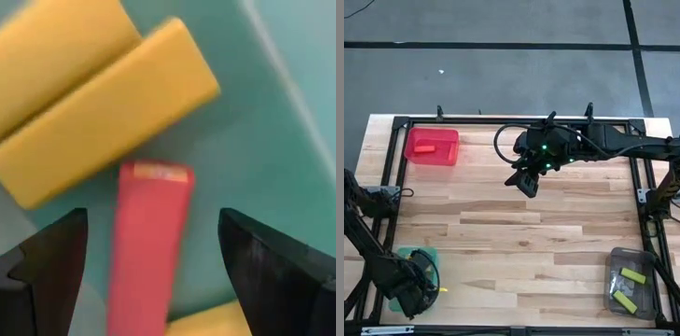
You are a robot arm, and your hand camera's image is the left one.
Operator: Which way and how far, horizontally and vertically, to line the fingers up with the red block near <151, 252> in mm?
Robot: left: 2 millimeters, down: 10 millimeters
Operator: how far away is the red block near <151, 252> from the camera in this shot
(in mm)
Robot: about 109 millimeters
